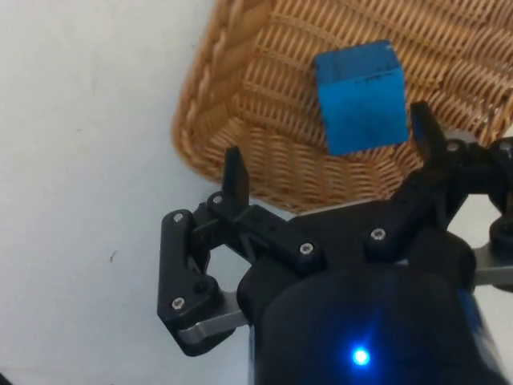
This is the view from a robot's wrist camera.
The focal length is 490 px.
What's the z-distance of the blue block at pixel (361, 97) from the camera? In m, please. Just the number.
0.289

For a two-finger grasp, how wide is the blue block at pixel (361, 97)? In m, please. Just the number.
0.049

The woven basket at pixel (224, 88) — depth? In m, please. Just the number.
0.327

